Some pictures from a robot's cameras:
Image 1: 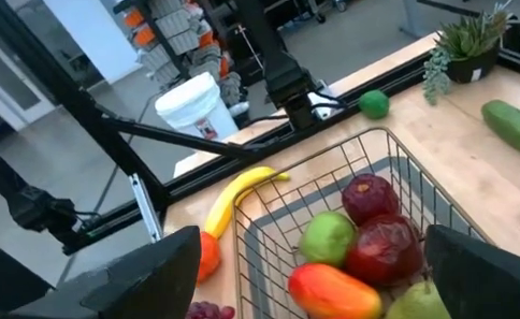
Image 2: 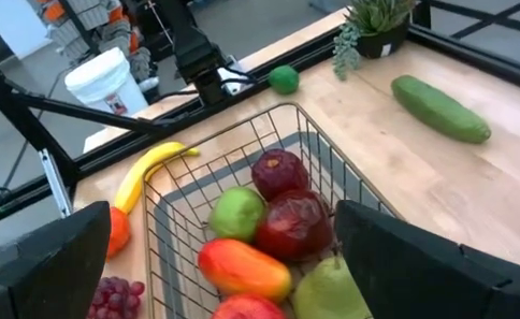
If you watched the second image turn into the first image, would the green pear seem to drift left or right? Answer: Right.
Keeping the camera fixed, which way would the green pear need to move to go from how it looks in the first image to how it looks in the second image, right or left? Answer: Left.
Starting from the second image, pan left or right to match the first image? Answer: Left.
